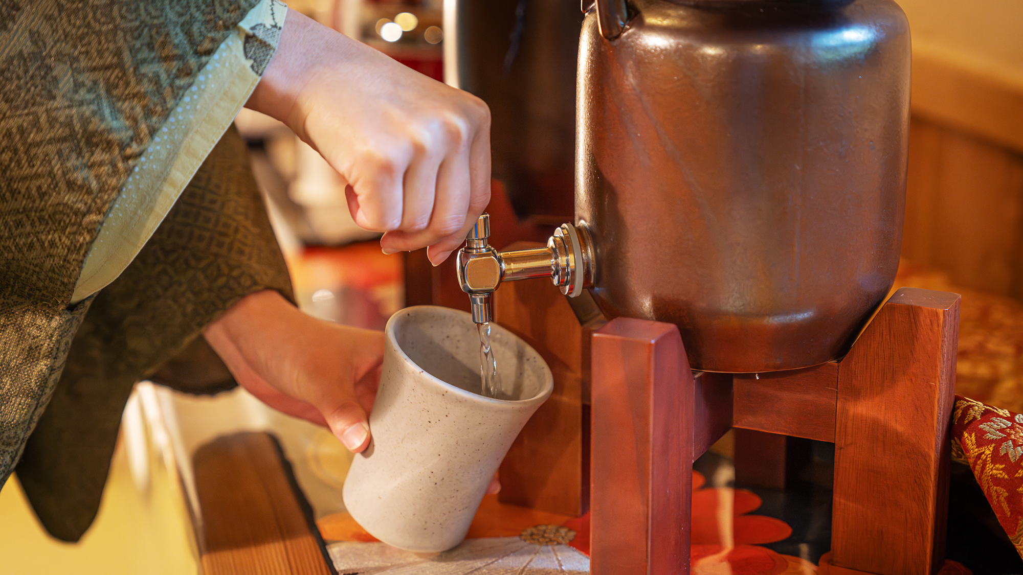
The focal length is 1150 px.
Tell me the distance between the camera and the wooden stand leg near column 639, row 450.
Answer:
approx. 51.5 cm
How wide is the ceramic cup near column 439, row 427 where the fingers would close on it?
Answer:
approx. 7.0 cm
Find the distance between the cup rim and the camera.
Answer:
approx. 53.4 cm
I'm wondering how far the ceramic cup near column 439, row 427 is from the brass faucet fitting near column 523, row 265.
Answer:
approx. 8.8 cm
